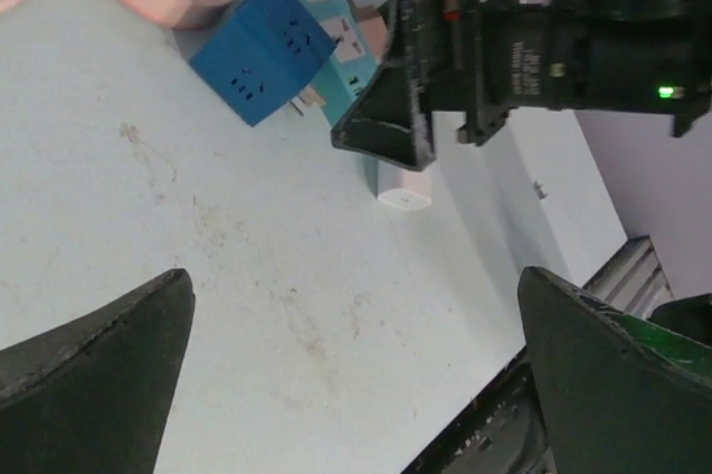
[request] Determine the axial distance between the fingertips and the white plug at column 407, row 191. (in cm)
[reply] 20.2 cm.
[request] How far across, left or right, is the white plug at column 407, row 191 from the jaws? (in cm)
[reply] 3.6 cm to the right.
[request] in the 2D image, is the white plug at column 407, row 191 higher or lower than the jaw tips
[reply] Higher.
